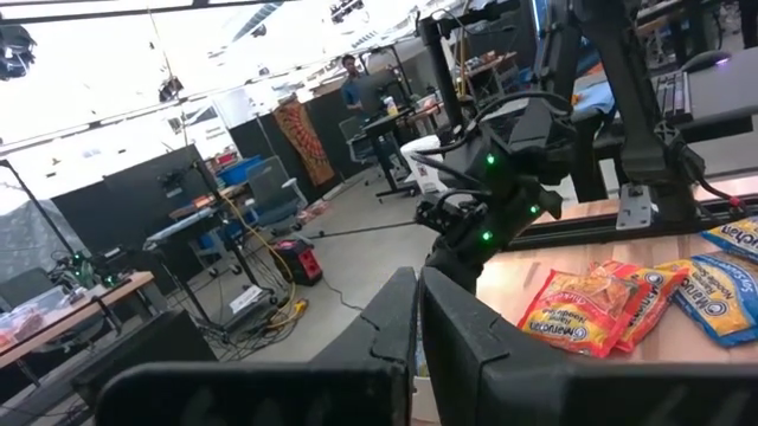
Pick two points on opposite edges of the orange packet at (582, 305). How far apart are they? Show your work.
Actual span ≈ 12.5 cm
Edges: (545, 282), (623, 331)
Span in pixels = √((623 − 545)² + (331 − 282)²) = 92 px
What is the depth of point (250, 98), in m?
4.930
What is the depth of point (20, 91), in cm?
337.9
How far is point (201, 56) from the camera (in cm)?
453.7
